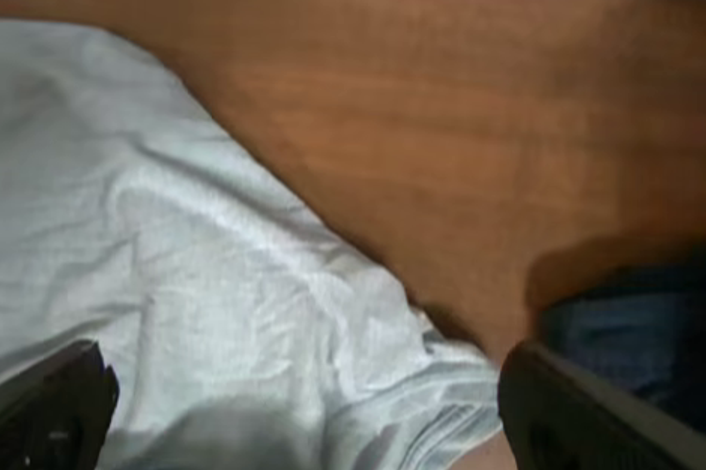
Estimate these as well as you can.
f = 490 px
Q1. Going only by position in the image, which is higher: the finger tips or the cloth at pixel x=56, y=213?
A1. In the image, the cloth at pixel x=56, y=213 appears higher than the finger tips.

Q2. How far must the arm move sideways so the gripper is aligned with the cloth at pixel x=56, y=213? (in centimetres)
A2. That's 15.9 centimetres left.

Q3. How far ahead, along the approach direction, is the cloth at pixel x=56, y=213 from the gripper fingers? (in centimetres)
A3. About 21.6 centimetres along the axis.

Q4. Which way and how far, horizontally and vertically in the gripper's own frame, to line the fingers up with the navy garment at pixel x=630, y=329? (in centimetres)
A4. It's 16.5 centimetres right and 7.1 centimetres down.

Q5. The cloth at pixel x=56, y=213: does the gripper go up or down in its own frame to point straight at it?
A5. Move the gripper down.

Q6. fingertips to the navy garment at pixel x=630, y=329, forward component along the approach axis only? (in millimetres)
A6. Approx. 134 millimetres.

